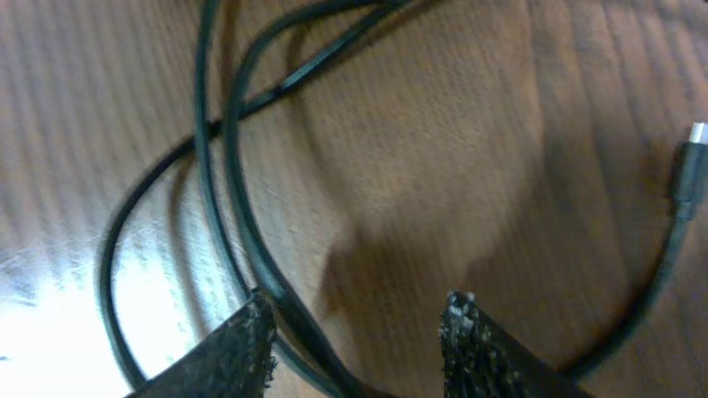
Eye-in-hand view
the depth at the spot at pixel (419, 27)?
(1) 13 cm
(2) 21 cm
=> 1
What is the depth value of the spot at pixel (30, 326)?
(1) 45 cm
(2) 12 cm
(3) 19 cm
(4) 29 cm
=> 2
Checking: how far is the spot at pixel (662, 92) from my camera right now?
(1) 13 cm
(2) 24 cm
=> 1
